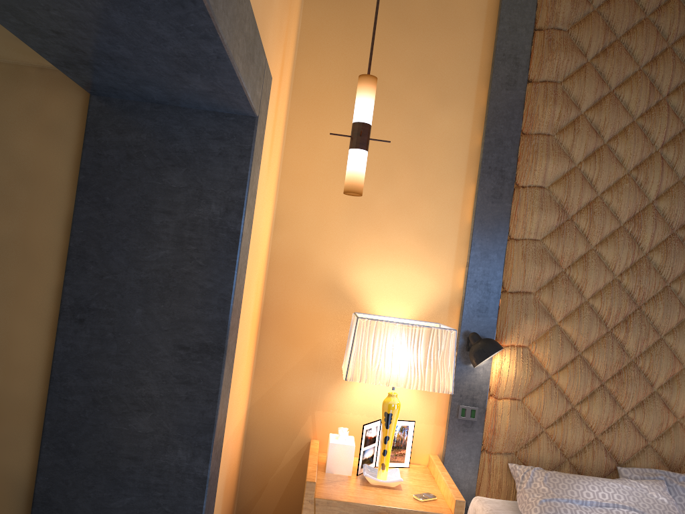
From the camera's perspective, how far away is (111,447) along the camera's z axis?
2.03 metres

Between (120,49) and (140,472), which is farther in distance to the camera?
(140,472)

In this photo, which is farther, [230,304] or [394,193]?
[394,193]

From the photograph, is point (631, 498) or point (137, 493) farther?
point (631, 498)

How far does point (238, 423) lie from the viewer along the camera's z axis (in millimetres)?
2937

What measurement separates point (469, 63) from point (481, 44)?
127 millimetres

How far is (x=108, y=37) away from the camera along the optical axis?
58.3 inches

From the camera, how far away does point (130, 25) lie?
54.5 inches

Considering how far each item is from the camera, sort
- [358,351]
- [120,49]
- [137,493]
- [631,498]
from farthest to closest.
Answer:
1. [631,498]
2. [358,351]
3. [137,493]
4. [120,49]

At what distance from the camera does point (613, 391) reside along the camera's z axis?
325 cm

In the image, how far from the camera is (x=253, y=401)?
328 cm

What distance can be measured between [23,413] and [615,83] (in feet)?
10.7

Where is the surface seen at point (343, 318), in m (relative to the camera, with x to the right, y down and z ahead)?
(0.01, 0.27, 3.30)

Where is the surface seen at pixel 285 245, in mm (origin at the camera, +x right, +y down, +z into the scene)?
(-318, -131, 3302)

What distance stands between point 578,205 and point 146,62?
2.45 meters

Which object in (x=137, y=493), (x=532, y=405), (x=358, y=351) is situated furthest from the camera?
(x=532, y=405)

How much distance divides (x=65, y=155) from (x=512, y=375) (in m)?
2.41

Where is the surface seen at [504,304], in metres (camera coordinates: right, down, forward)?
(0.88, 0.19, 3.25)

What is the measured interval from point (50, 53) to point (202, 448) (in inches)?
52.1

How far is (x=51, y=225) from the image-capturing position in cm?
208

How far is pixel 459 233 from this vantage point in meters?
3.32

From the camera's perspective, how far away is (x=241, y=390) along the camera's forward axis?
114 inches

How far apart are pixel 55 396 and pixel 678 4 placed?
11.9 ft
